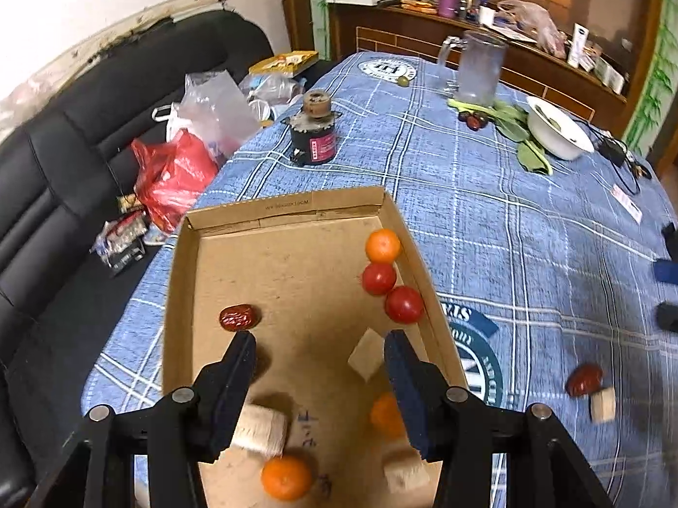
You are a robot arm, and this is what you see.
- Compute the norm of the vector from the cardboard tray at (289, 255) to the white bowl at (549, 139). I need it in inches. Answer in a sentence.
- The vector from the cardboard tray at (289, 255) to the white bowl at (549, 139) has a length of 17.7in.
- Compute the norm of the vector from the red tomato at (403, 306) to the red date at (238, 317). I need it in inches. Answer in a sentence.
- The vector from the red tomato at (403, 306) to the red date at (238, 317) has a length of 5.1in.
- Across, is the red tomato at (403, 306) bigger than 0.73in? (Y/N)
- Y
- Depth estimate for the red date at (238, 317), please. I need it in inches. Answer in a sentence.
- The red date at (238, 317) sits 9.0in from the camera.
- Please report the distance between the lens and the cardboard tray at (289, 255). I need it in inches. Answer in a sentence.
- The cardboard tray at (289, 255) sits 11.2in from the camera.
